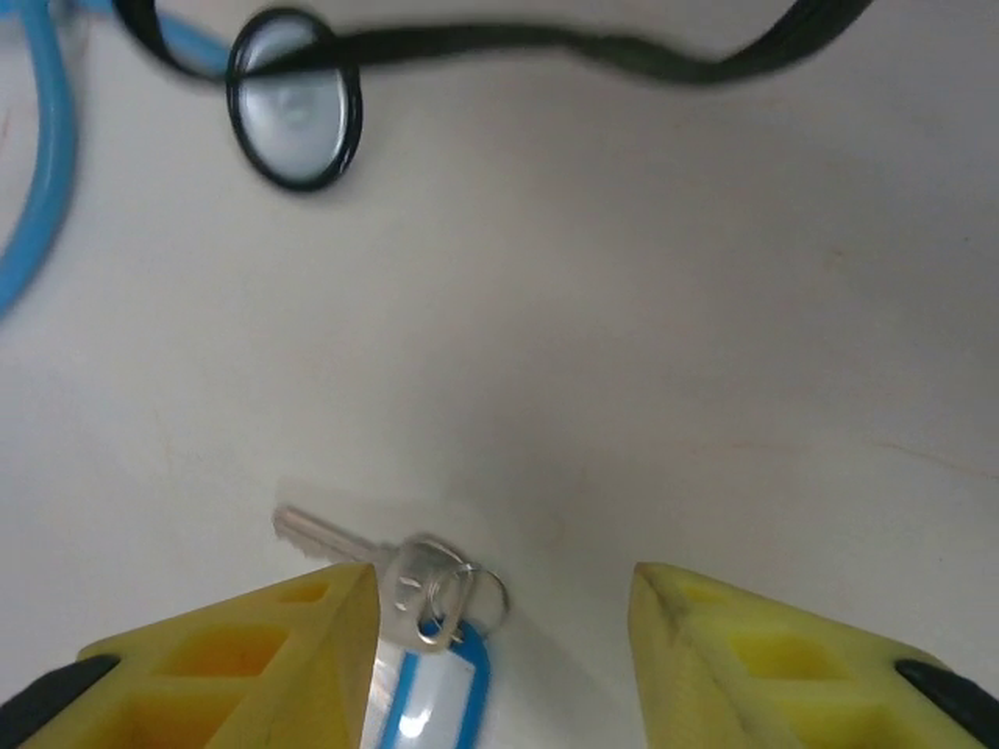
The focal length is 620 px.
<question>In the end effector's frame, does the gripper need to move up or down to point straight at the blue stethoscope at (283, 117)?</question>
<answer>up</answer>
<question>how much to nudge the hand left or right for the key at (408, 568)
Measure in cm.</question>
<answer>left: 2.3</answer>
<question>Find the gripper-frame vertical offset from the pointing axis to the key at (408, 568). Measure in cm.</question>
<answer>down: 3.4</answer>
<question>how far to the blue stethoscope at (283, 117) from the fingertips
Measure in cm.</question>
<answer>13.7</answer>
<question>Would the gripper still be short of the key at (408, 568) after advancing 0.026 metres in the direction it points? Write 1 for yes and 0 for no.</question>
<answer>1</answer>
